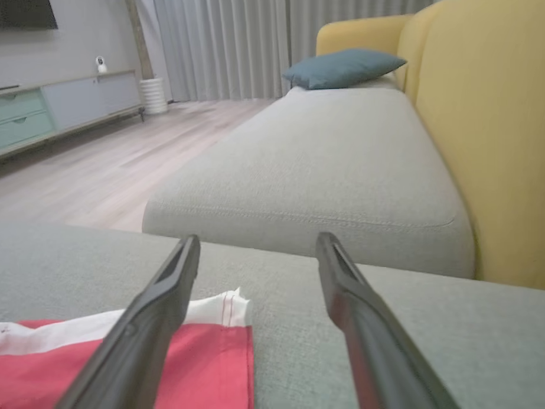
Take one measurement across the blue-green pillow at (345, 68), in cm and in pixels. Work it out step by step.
True size ≈ 51.8 cm
Edges: (290, 81), (396, 57)
Apparent size = √((396 - 290)² + (81 - 57)²) = 109 px
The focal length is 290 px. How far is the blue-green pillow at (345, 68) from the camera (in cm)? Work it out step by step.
Depth = focal length × true size / apparent size = 290 × 51.8 / 109 = 137.8 cm
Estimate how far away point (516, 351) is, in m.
0.18
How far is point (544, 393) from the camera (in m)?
0.15
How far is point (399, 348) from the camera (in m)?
0.07
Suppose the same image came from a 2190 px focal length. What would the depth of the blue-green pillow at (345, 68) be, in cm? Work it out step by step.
Depth = focal length × true size / apparent size = 2190 × 51.8 / 109 = 1040.8 cm
